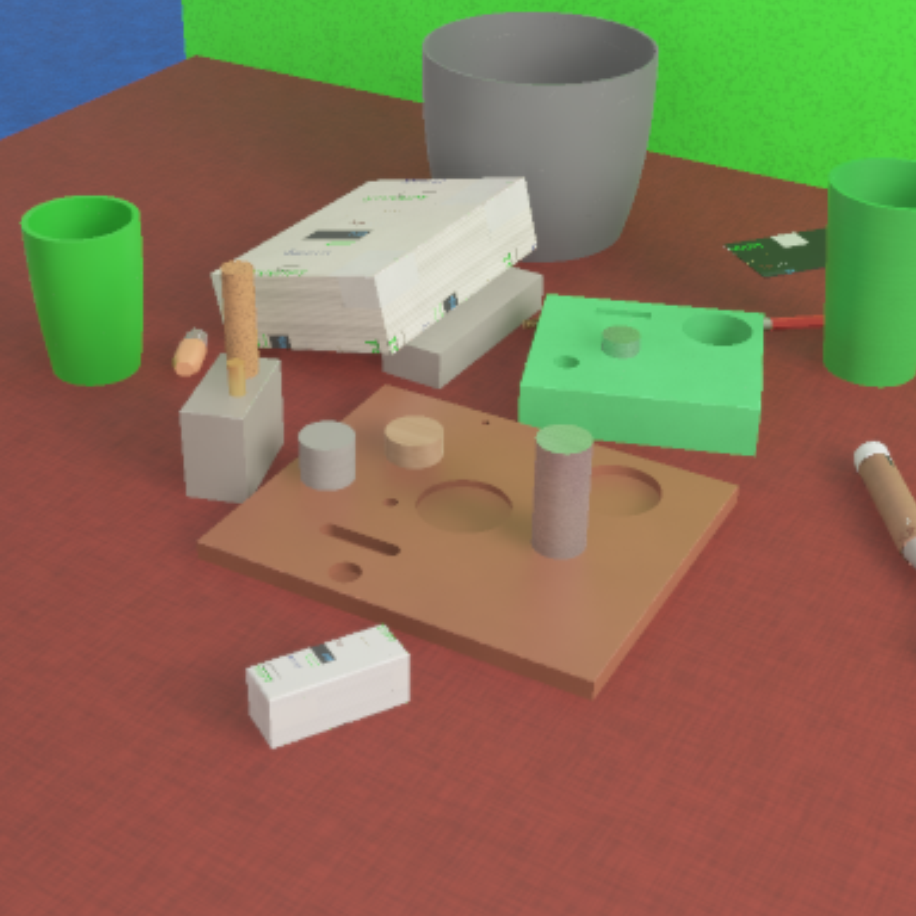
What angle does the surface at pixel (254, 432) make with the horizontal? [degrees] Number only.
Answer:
90
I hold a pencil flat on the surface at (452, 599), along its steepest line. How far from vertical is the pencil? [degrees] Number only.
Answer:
90
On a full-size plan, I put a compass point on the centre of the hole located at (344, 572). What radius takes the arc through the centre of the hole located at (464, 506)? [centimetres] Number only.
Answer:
8
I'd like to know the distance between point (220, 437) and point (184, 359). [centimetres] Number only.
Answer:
14
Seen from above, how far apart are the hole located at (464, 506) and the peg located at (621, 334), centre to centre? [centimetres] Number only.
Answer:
16
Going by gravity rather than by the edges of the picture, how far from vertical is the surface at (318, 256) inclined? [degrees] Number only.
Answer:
76
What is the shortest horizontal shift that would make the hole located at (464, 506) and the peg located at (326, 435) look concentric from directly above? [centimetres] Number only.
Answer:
7
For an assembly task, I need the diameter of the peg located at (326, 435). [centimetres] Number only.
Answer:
3
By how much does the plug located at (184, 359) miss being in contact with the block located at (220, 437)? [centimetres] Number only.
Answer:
7
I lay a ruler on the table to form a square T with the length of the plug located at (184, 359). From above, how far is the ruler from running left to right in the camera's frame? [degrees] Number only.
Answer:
3
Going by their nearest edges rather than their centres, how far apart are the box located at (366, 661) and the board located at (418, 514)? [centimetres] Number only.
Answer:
3
